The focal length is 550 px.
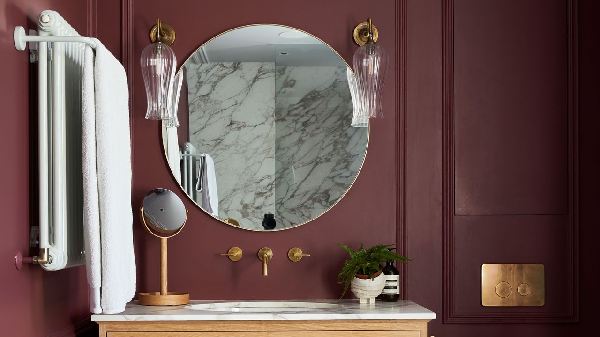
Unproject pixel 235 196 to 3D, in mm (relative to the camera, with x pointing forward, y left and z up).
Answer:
(2137, 250, -108)

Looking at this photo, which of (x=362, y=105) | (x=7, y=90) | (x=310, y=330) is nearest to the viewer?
(x=7, y=90)

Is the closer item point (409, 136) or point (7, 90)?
point (7, 90)

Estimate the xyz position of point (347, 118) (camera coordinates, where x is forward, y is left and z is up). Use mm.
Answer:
(2162, -185, 196)

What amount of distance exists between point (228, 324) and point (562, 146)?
1477mm

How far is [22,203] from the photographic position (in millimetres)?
1465

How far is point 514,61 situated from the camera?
2219mm

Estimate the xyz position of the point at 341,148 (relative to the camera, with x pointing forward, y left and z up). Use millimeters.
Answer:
(2160, -161, 78)

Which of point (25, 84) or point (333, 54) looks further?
point (333, 54)

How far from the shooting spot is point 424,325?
5.79 ft

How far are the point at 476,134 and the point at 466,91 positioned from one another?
0.58 ft

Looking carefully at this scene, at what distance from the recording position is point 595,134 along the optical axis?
2.20 meters

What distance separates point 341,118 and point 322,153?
0.16 m

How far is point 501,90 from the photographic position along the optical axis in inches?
87.1

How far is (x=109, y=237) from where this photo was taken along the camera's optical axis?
1561 millimetres

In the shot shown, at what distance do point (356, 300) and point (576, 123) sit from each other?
1.12 metres

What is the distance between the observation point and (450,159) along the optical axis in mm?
2199

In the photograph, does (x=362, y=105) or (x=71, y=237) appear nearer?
(x=71, y=237)

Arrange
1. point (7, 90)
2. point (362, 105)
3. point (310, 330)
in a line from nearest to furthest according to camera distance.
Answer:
point (7, 90) < point (310, 330) < point (362, 105)

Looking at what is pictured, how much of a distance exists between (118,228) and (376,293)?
89 centimetres

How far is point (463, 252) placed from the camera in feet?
7.17

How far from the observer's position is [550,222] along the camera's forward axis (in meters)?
2.19

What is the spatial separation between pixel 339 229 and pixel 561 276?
2.95 feet
